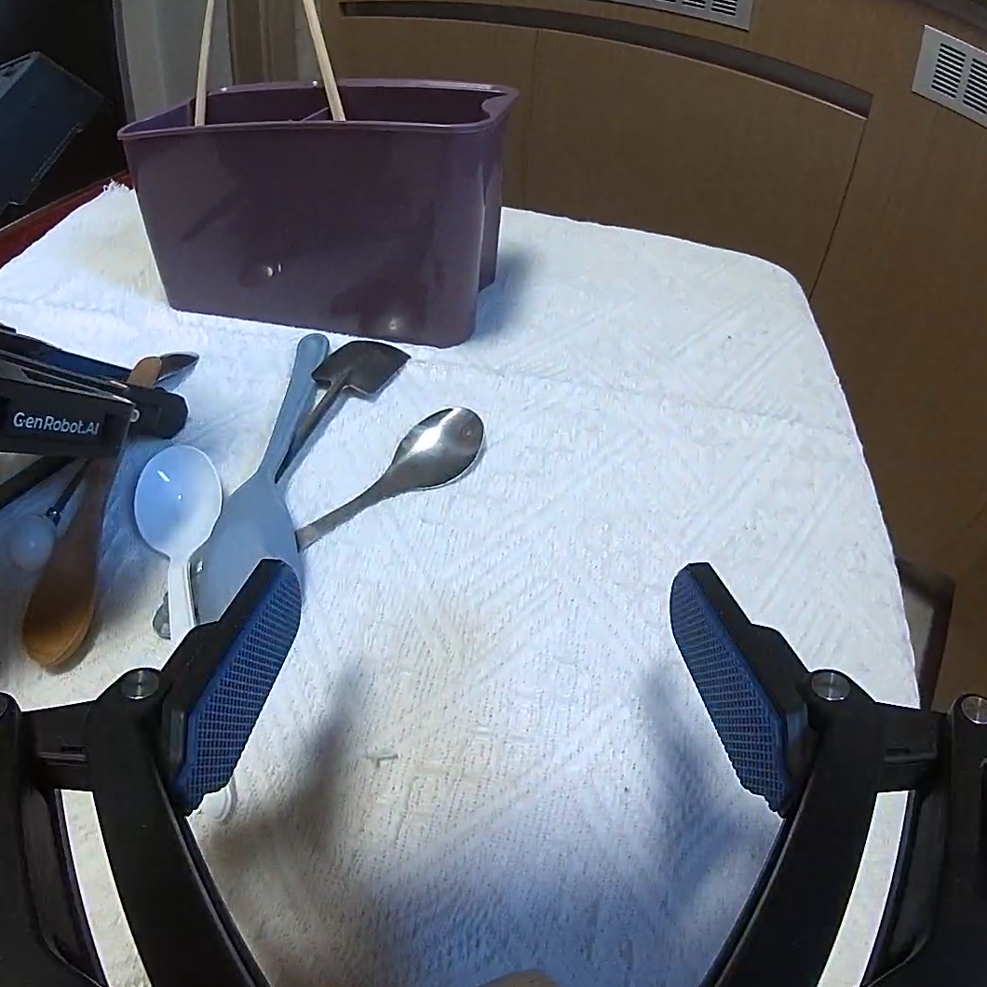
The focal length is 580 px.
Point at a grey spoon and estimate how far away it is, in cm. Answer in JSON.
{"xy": [446, 440], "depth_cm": 20.9}
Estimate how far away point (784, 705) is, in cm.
6.7
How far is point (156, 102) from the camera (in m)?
1.780
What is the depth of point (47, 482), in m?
0.191
